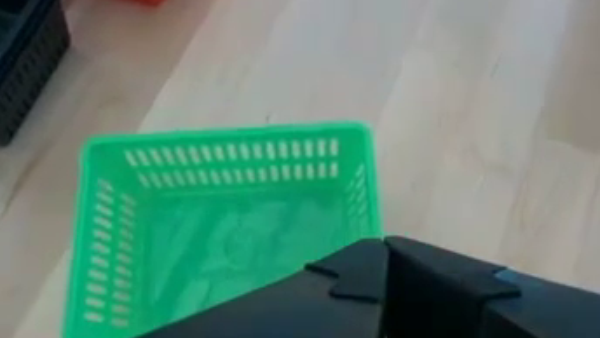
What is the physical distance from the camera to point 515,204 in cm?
31.2

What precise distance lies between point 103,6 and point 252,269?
0.658 feet

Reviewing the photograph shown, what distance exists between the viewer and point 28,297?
0.301 m

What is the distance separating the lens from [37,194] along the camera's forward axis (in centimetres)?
32.3

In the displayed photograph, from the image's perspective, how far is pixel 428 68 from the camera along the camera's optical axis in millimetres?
347

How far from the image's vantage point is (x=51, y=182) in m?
0.325

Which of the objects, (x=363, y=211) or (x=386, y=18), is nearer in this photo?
(x=363, y=211)

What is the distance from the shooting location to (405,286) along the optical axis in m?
0.086

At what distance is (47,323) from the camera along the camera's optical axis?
0.295 m

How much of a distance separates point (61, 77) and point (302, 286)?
326mm

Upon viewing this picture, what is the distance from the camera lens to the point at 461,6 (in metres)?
0.364

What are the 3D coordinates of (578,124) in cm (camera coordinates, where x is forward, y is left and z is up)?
(33.0, -16.7, 2.7)

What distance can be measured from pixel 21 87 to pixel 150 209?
103 millimetres

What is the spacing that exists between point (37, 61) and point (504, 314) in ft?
1.106

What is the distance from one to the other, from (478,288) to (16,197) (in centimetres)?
31.3

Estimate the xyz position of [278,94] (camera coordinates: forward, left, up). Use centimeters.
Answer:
(34.2, 1.3, 4.5)

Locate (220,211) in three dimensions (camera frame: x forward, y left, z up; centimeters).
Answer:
(32.0, 4.4, -2.4)

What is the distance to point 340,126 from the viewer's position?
0.281 metres

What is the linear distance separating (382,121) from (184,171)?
118 mm
